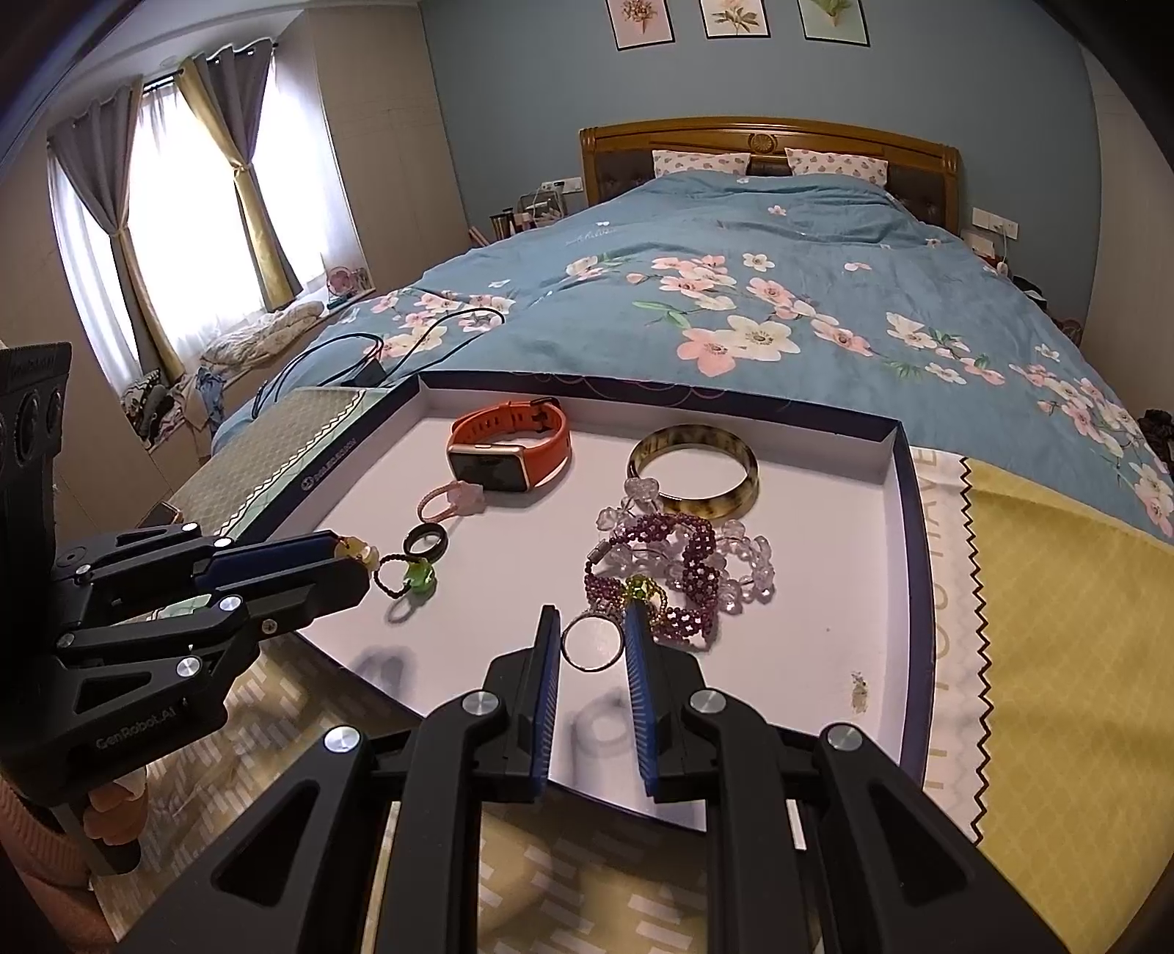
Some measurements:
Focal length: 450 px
(1) Do you know how wide the orange smartwatch is?
Solution: Best guess: 62 mm.
(2) When you look at this picture and think about how far things are from the camera, which would you say is nearer, the tray or the orange smartwatch?
Solution: Should be the tray.
